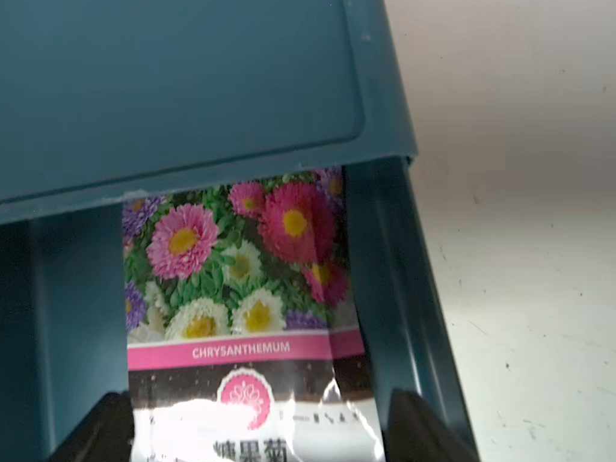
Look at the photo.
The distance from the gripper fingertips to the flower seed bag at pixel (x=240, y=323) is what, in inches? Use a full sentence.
The gap between the jaw tips and the flower seed bag at pixel (x=240, y=323) is about 3.2 inches.

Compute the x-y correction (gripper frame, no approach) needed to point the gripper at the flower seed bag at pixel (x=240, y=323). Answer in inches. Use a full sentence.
Aligning the claw with the flower seed bag at pixel (x=240, y=323) in the tool frame takes 0.3 inches left and 1.7 inches down.

